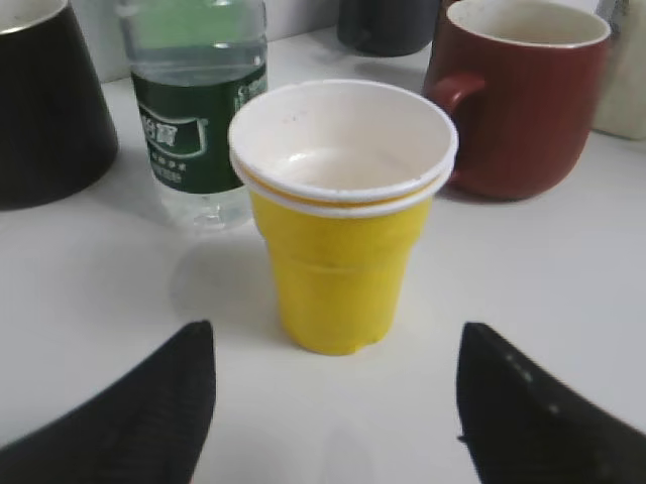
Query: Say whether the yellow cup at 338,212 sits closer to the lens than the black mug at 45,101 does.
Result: yes
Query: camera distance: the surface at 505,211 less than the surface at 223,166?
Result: no
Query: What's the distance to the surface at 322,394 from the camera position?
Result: 17.1 cm
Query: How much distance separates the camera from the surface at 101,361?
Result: 18.1 cm
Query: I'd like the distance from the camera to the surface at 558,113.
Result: 23.3 cm
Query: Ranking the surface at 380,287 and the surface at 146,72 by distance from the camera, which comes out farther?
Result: the surface at 146,72
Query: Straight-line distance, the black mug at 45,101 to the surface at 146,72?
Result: 7.4 cm
